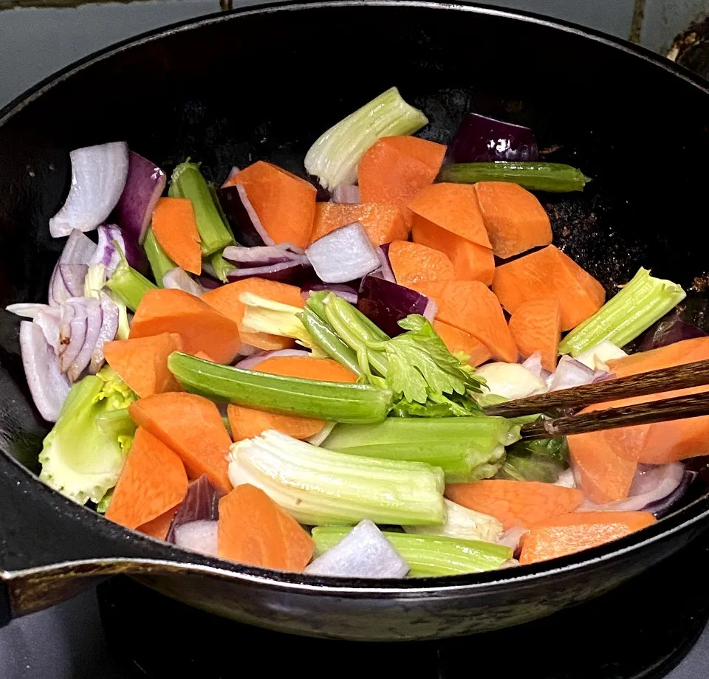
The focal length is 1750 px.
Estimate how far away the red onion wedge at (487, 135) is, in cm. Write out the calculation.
Opposite edges: (449, 145), (537, 145)
Real size ≈ 3.2 cm
Size in pixels = 537 - 449 = 88 px
Depth = focal length × real size / size in pixels = 1750 × 3.2 / 88 = 63.6 cm
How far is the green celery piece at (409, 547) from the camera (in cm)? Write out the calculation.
Opposite edges: (313, 542), (511, 560)
Real size ≈ 6.2 cm
Size in pixels = √((511 - 313)² + (560 - 542)²) = 199 px
Depth = focal length × real size / size in pixels = 1750 × 6.2 / 199 = 54.5 cm
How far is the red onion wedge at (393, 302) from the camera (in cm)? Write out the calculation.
Opposite edges: (355, 306), (431, 304)
Real size ≈ 2.7 cm
Size in pixels = √((431 - 355)² + (306 - 304)²) = 76 px
Depth = focal length × real size / size in pixels = 1750 × 2.7 / 76 = 62.2 cm
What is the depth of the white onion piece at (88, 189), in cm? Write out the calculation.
Opposite edges: (125, 143), (52, 237)
Real size ≈ 4.2 cm
Size in pixels = √((125 - 52)² + (237 - 143)²) = 119 px
Depth = focal length × real size / size in pixels = 1750 × 4.2 / 119 = 61.8 cm
